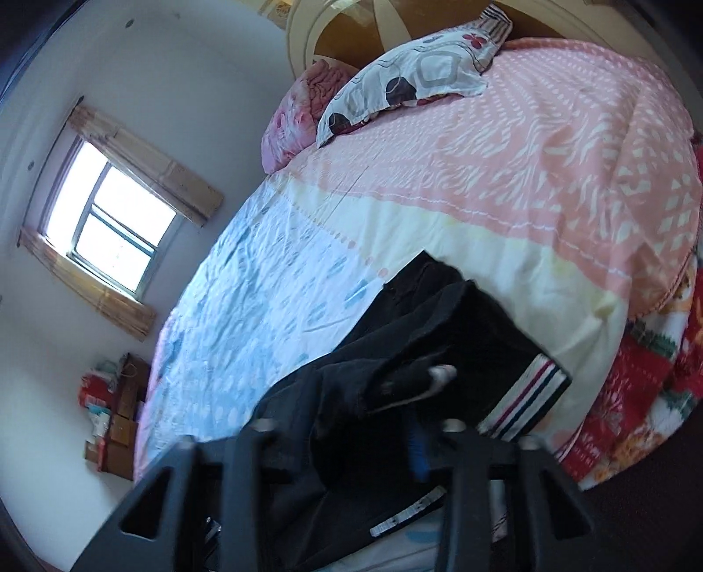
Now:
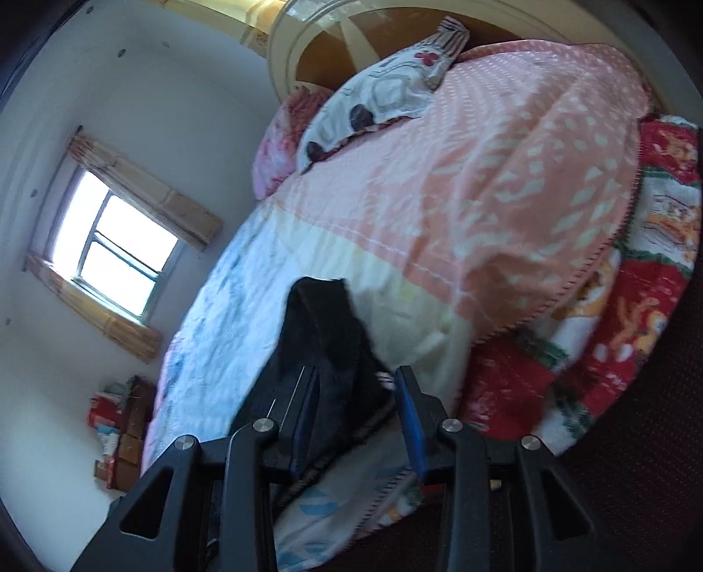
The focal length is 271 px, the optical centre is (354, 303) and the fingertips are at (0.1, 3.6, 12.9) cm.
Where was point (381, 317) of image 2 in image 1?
[525, 295]
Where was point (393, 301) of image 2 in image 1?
[545, 277]
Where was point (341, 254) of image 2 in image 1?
[420, 225]
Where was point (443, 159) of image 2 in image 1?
[549, 140]
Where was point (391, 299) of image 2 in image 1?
[540, 275]
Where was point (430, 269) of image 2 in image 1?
[580, 249]
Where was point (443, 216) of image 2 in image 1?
[572, 197]
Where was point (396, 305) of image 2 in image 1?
[550, 281]
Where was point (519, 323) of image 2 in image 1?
[645, 313]
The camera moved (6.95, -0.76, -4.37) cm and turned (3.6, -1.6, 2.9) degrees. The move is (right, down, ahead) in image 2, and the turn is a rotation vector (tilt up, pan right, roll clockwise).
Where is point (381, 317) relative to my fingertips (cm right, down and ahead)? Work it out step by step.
In image 1: (525, 295)
Lens distortion: too large to triangulate
Depth by eye ≈ 14.9 cm
Right of the camera = (x - centre x) · depth / focal length = (381 - 354) · 14.9 / 271 = 1.5 cm
Down from the camera = (y - centre y) · depth / focal length = (317 - 303) · 14.9 / 271 = 0.8 cm
Offset = (right, down, depth) - fingertips = (1.5, 0.8, 14.9) - (0.1, 3.6, 12.9) = (1.4, -2.8, 2.0) cm
If I closed now, would that point be between the fingertips? no
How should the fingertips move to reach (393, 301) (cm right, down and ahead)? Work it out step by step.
In image 1: (545, 277)
Lens distortion: too large to triangulate
Depth by eye ≈ 14.3 cm
Right of the camera = (x - centre x) · depth / focal length = (393 - 354) · 14.3 / 271 = 2.1 cm
Down from the camera = (y - centre y) · depth / focal length = (301 - 303) · 14.3 / 271 = -0.1 cm
Offset = (right, down, depth) - fingertips = (2.1, -0.1, 14.3) - (0.1, 3.6, 12.9) = (2.0, -3.7, 1.4) cm
If I closed now, would that point be between the fingertips? no
